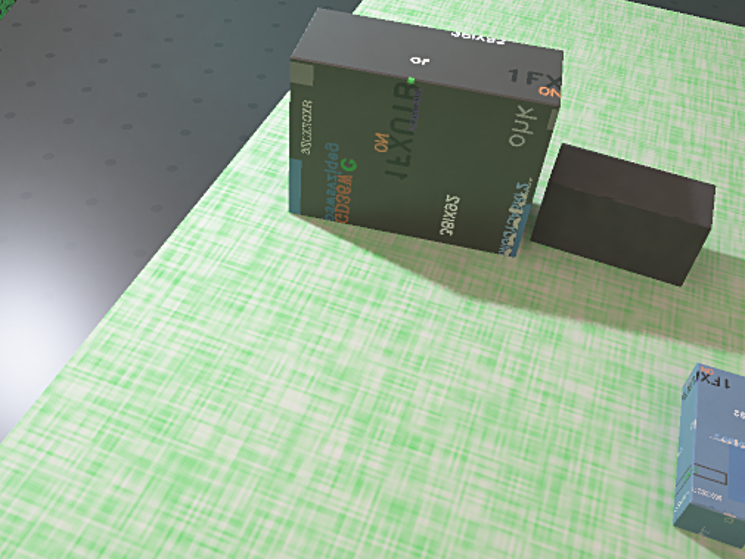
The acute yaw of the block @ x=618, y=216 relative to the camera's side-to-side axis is 21°.
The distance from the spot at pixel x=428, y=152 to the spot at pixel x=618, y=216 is 0.107 m.
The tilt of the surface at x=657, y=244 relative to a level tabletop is 90°.
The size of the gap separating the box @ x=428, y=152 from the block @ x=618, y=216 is 0.007 m.
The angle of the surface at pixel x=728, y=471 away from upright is 90°.
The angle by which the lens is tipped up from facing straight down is 45°.
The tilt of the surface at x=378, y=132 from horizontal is 90°.
